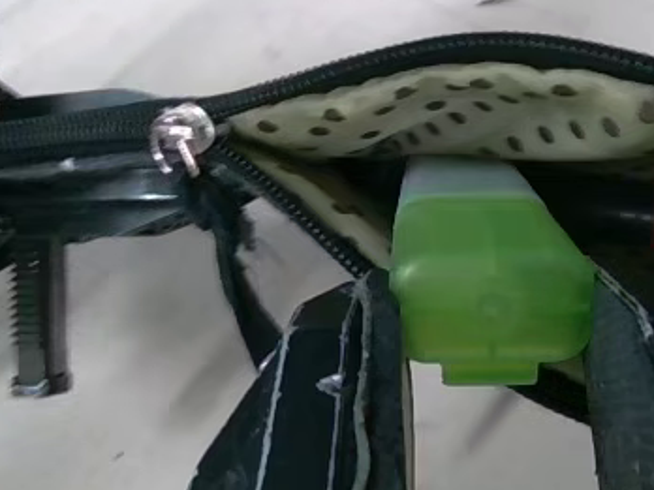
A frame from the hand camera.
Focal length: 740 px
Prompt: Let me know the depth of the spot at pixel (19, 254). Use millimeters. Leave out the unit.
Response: 199

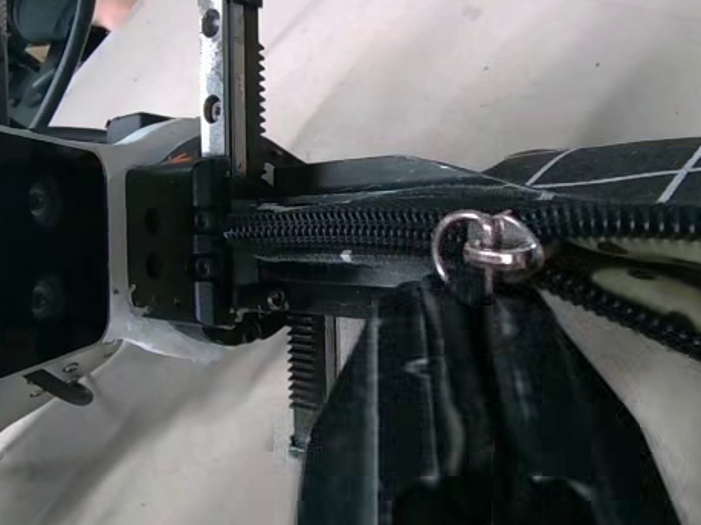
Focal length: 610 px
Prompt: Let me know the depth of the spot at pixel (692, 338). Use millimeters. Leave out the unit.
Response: 71

